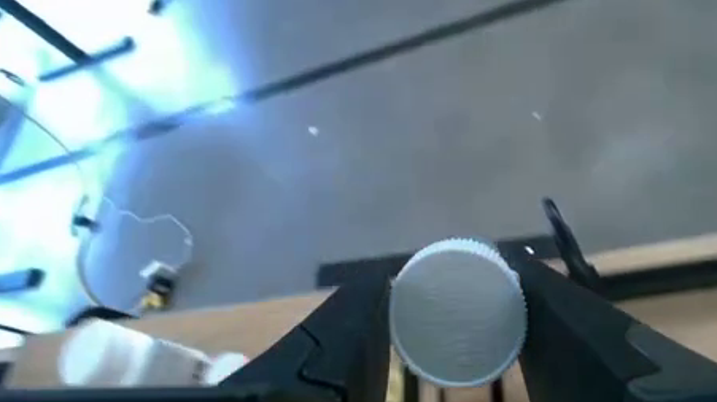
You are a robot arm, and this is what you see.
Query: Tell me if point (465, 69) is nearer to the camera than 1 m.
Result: No.
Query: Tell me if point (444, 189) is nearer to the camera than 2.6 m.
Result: Yes.
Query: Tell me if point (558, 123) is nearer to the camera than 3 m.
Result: Yes.
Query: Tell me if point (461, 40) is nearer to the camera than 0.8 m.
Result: No.
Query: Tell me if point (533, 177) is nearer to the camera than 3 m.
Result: Yes.
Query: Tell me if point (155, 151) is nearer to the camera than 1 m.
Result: No.
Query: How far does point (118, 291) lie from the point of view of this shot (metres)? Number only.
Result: 2.08
